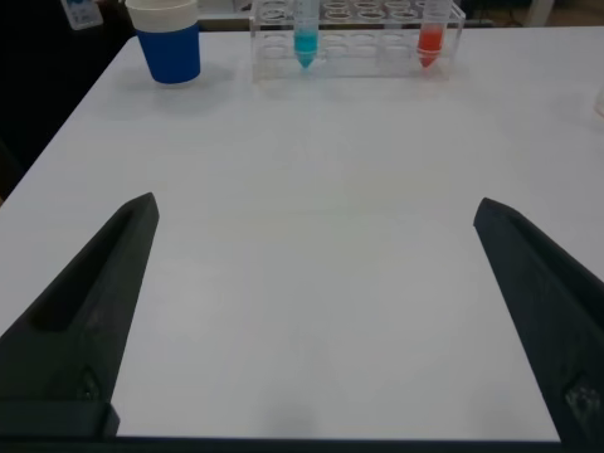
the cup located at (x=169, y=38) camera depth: 43 cm
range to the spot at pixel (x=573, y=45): 58 cm
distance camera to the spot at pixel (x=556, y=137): 41 cm
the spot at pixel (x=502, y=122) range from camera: 43 cm
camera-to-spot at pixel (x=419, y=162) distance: 38 cm
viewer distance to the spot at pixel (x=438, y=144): 40 cm
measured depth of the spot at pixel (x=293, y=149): 39 cm
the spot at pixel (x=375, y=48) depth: 56 cm
